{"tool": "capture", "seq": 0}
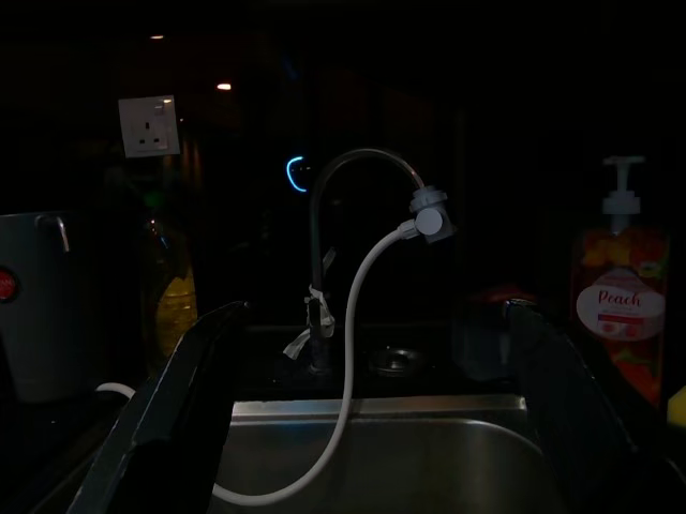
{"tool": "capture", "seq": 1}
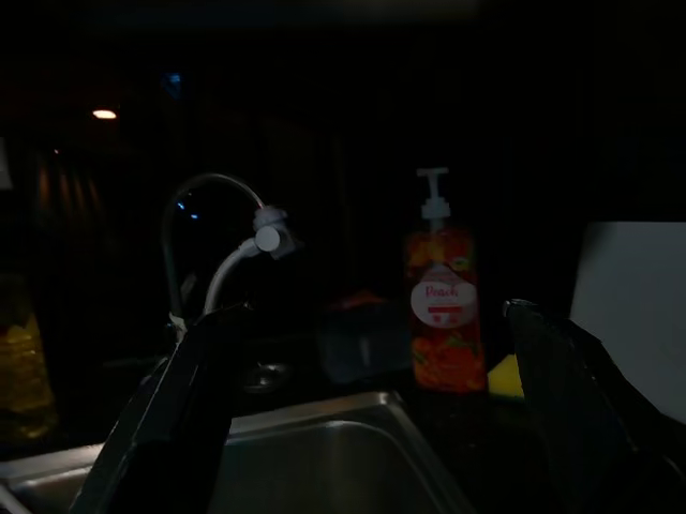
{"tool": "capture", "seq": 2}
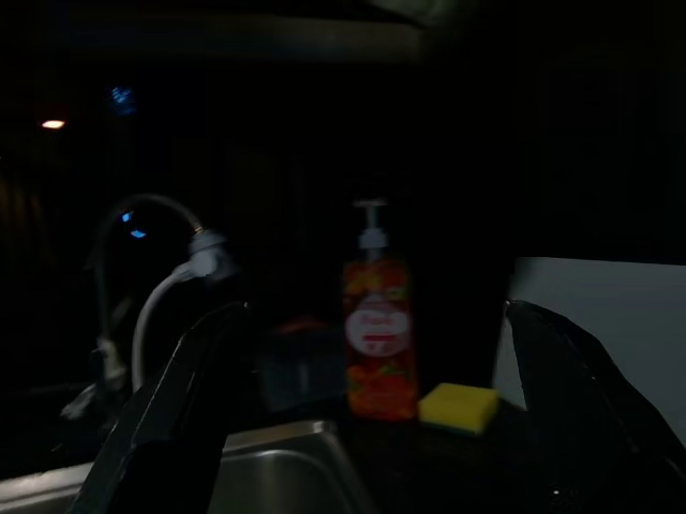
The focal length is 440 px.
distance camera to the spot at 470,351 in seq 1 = 497 mm
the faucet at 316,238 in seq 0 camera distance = 541 mm
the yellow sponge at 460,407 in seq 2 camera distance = 486 mm
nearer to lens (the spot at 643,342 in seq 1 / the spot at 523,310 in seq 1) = the spot at 523,310 in seq 1
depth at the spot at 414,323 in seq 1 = 512 mm
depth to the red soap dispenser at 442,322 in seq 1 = 494 mm
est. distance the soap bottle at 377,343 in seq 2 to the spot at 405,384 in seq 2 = 61 mm
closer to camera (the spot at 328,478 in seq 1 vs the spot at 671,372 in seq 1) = the spot at 671,372 in seq 1
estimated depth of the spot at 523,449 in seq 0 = 464 mm
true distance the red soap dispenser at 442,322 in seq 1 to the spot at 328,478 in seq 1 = 240 mm
